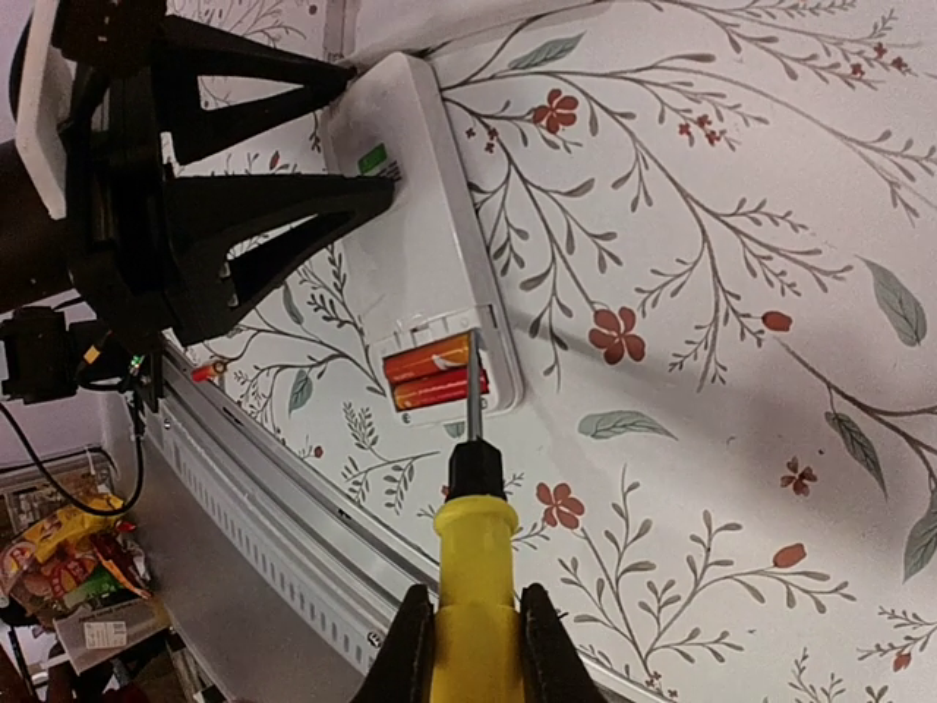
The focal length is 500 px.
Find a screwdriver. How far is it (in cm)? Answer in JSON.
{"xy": [476, 670], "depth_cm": 6.7}
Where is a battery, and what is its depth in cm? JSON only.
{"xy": [447, 355], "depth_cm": 16.7}
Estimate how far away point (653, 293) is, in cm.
13.8
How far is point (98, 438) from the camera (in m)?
0.614
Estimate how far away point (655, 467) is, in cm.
14.4
